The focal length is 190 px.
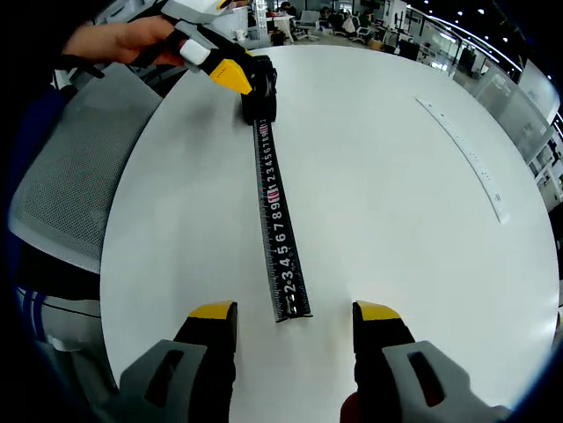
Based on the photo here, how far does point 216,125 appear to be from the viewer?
236mm

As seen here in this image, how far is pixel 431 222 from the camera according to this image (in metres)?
0.157

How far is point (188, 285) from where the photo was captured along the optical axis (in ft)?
0.471

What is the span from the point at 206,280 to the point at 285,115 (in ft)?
0.745

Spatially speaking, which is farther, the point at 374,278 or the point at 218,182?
the point at 218,182

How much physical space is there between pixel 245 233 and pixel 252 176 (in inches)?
2.48

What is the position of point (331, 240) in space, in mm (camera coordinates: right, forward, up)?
(37, 156, -20)

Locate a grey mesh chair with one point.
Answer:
(71, 176)

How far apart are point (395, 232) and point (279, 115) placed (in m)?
0.210

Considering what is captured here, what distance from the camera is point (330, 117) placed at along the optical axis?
0.229 metres

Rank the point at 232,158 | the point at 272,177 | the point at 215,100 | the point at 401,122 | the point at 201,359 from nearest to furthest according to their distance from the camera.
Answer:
the point at 201,359 < the point at 272,177 < the point at 232,158 < the point at 401,122 < the point at 215,100

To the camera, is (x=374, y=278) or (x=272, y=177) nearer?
(x=374, y=278)

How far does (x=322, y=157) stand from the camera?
19.7cm

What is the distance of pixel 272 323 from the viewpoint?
12.9 centimetres

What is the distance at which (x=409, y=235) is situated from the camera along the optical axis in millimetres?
153

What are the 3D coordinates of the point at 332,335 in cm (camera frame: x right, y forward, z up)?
(3.4, 12.3, -9.3)

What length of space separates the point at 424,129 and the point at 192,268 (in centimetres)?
37.5

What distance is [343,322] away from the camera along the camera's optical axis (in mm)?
126
